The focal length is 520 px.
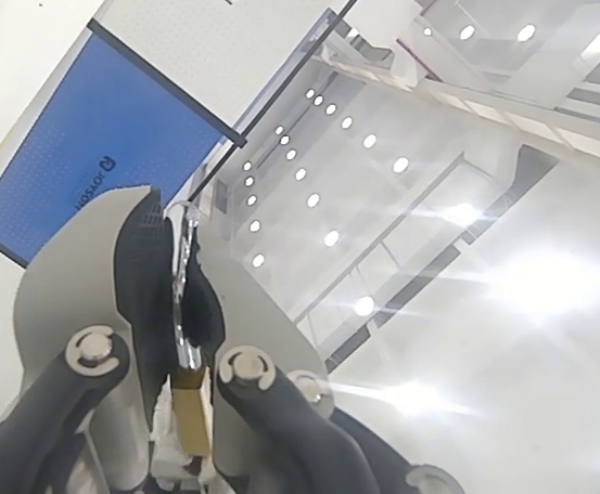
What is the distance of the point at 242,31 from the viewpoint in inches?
111.64

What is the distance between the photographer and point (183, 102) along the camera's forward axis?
9.743 feet

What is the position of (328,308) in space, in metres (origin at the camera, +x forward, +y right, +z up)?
(6.211, 0.316, -0.710)

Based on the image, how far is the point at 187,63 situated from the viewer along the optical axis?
288.2 cm

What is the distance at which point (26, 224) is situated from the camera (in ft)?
10.584

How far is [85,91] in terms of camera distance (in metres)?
2.917

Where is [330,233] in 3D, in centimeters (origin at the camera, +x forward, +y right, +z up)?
(663.2, 36.2, 16.8)

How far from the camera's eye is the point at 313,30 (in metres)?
2.869

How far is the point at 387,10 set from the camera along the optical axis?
630.3 cm

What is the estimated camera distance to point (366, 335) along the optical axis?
623.1 cm

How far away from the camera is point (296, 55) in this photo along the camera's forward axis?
3.071 metres
